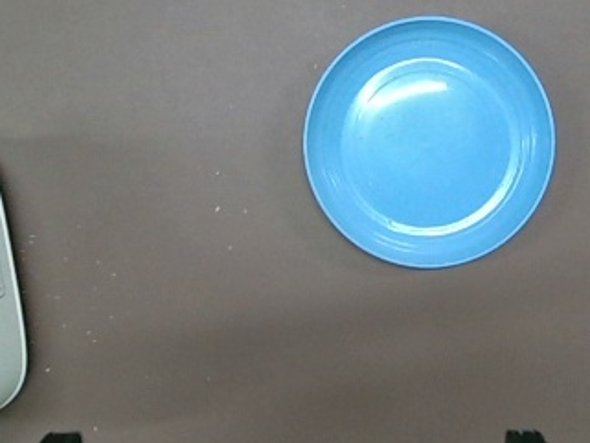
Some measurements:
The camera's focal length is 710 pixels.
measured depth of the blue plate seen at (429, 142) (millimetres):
571
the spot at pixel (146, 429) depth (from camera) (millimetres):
623
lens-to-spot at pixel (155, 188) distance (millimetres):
600
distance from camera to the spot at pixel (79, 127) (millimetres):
599
